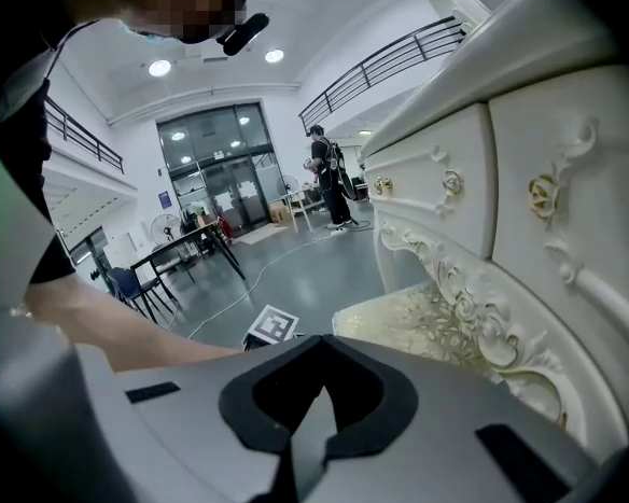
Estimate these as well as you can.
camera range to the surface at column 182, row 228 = 3855mm.
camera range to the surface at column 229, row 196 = 4792mm.
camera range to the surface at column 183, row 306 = 1639mm.
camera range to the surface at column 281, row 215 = 5094mm.
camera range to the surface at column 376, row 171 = 301mm.
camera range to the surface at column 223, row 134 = 4310mm.
